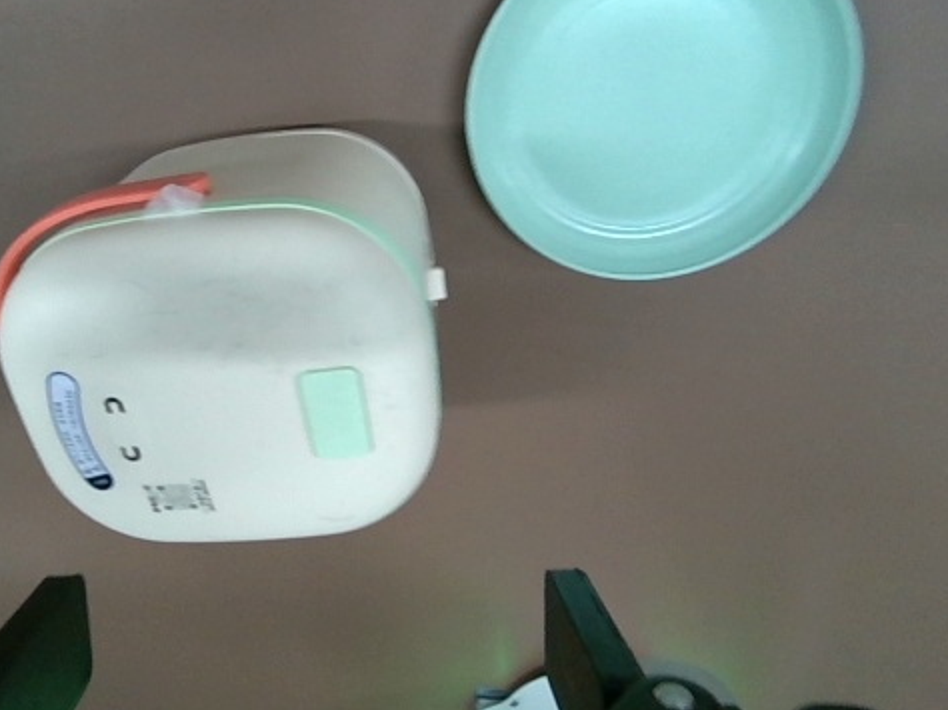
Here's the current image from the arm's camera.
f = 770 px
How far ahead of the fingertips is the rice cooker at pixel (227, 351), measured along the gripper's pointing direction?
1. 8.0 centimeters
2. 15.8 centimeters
2.
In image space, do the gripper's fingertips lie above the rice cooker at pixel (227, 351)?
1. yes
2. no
2.
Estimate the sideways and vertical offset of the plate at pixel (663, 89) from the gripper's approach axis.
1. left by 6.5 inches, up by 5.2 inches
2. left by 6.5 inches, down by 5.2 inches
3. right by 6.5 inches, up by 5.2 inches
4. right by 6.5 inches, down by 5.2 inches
3.
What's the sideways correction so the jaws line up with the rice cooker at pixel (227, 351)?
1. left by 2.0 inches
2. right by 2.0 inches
1.
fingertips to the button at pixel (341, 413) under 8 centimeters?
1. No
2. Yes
1.
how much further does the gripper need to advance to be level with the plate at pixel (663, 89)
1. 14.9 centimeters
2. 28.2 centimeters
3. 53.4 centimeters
2.
